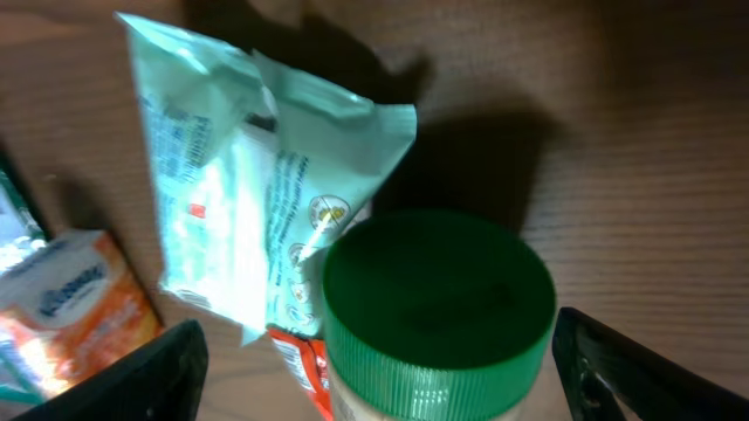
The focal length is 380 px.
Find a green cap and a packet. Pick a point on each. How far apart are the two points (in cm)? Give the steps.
Green cap: pixel (438, 287), depth ≈ 10.2 cm
Packet: pixel (78, 319), depth ≈ 16.6 cm
Difference across the image ≈ 14.9 cm
Depth difference = 16.6 - 10.2 = 6.4 cm
Distance = sqrt(difference across the image^2 + depth difference^2) = sqrt(14.9^2 + 6.4^2) = 16.2 cm
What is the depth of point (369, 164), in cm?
10.3
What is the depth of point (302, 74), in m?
0.104
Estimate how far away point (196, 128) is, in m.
0.105
